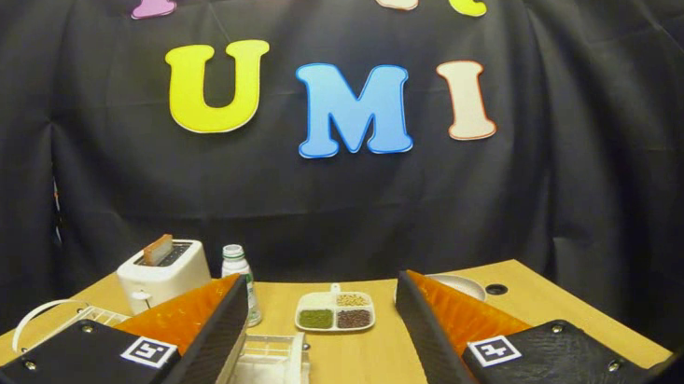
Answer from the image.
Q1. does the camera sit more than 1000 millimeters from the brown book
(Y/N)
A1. This image doesn't seem to have a brown book in it.

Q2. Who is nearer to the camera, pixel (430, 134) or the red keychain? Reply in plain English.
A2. No red keychain in view, so I can't say.

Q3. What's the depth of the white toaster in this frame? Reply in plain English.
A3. Close to 422 millimeters.

